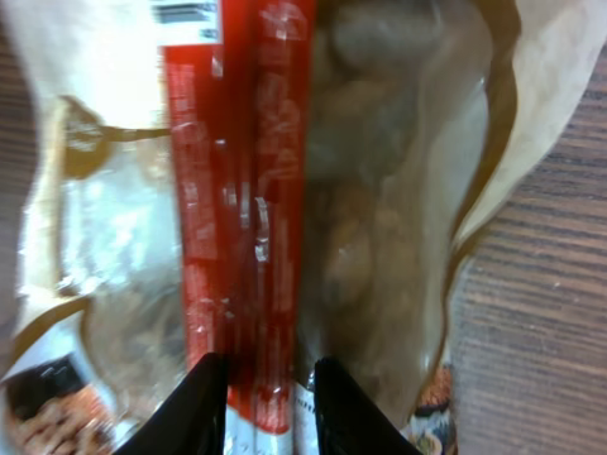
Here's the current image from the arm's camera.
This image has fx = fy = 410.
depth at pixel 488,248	11.2cm
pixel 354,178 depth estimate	9.7cm
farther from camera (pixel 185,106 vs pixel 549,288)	pixel 549,288
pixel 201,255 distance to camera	8.3cm
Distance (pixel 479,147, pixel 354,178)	2.8cm
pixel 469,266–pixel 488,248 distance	0.7cm
